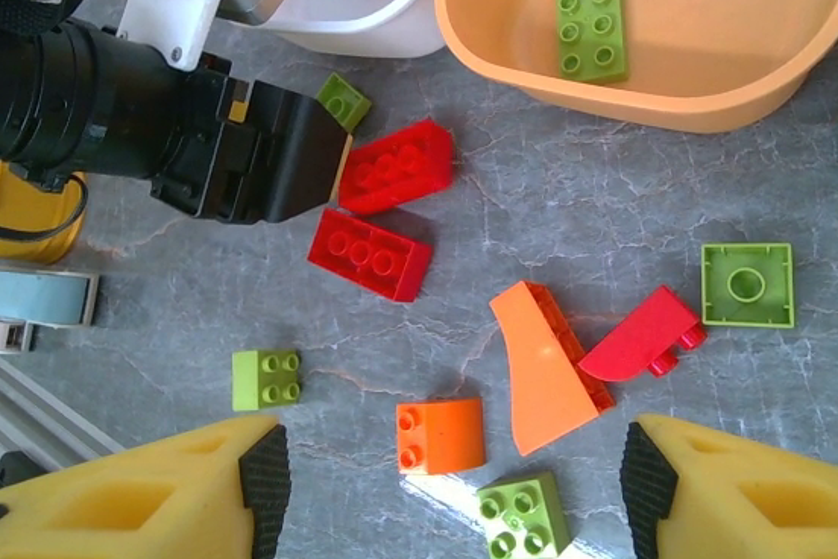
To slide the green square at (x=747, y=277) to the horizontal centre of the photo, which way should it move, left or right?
left
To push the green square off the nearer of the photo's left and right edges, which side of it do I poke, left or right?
left
